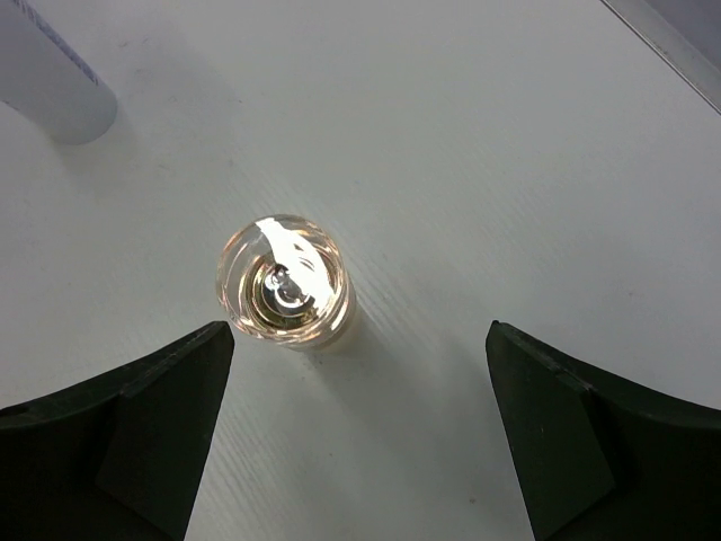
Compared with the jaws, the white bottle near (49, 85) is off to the left.
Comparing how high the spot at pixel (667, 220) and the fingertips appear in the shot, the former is higher.
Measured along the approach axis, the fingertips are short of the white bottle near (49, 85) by 124 mm.
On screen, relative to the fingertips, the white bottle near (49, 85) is higher.
